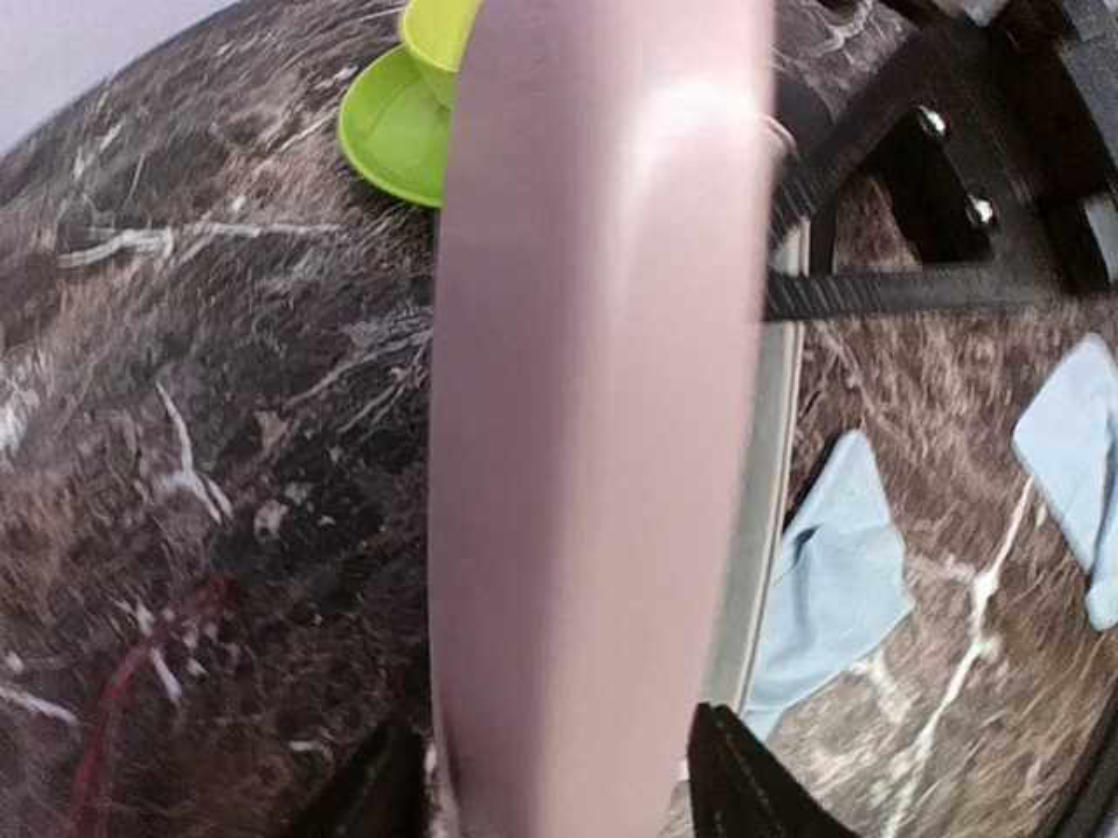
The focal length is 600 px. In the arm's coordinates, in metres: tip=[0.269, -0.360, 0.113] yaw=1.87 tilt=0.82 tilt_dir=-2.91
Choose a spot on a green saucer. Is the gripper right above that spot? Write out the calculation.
Green saucer: at (393, 126)
Spot straight below the gripper: (535, 703)
Error right in the image: about -0.071 m
Error up in the image: about 0.253 m
Image right, in the arm's axes = (cos(yaw), sin(yaw)) = (cos(1.87), sin(1.87)) = (-0.295, 0.956)
Image up, in the arm's axes = (-sin(yaw), cos(yaw)) = (-0.956, -0.295)
Move = error right * image right + error up * image up = -0.071 * (-0.295, 0.956) + 0.253 * (-0.956, -0.295) = (-0.221, -0.143) m
Goal = tip + move = (0.269, -0.360) + (-0.221, -0.143) = (0.048, -0.503) m
Length of the move = sqrt((-0.221)^2 + (-0.143)^2) = 0.263 m
Lined up (within 0.02 m)? 0.263 >= 0.02, so no
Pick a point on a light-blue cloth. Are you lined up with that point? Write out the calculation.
Light-blue cloth: at (841, 594)
Spot straight below the gripper: (535, 703)
Error right in the image: about 0.110 m
Error up in the image: about 0.031 m
Image right, in the arm's axes = (cos(yaw), sin(yaw)) = (cos(1.87), sin(1.87)) = (-0.295, 0.956)
Image up, in the arm's axes = (-sin(yaw), cos(yaw)) = (-0.956, -0.295)
Move = error right * image right + error up * image up = 0.110 * (-0.295, 0.956) + 0.031 * (-0.956, -0.295) = (-0.062, 0.096) m
Goal = tip + move = (0.269, -0.360) + (-0.062, 0.096) = (0.207, -0.264) m
Length of the move = sqrt((-0.062)^2 + 0.096^2) = 0.114 m
Lined up (within 0.02 m)? 0.114 >= 0.02, so no
